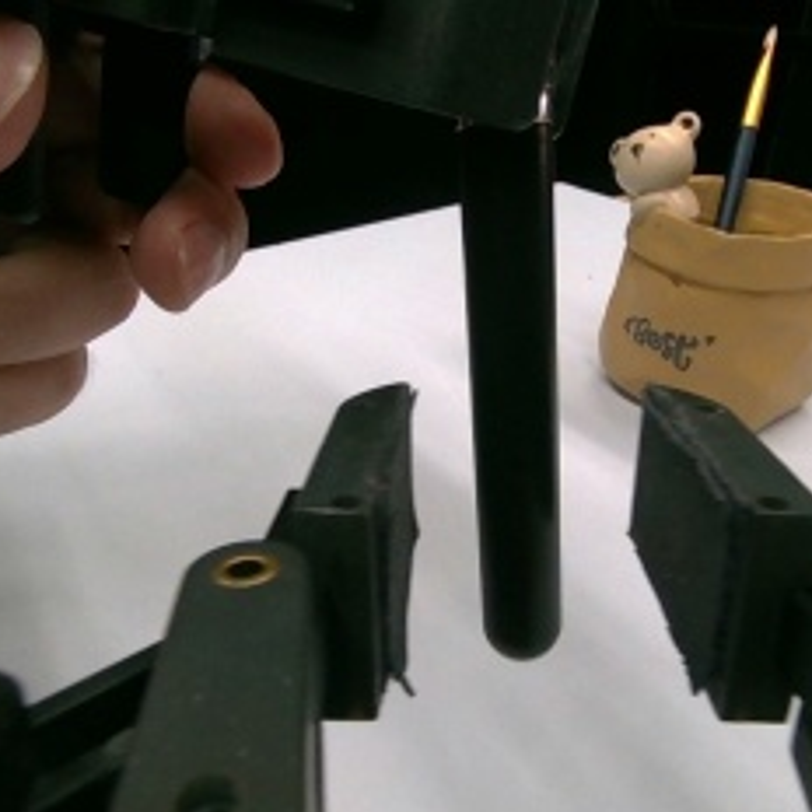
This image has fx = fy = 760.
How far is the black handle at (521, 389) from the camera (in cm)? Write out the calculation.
Real size ≈ 1.1 cm
Edge pixels: (470, 391), (554, 389)
Apparent size = sqrt((554 - 470)^2 + (391 - 389)^2) = 84 px
Depth = focal length * real size / apparent size = 760 * 1.1 / 84 = 10.0 cm
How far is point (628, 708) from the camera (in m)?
0.18
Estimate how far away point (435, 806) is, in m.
0.16
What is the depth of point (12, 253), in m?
0.14
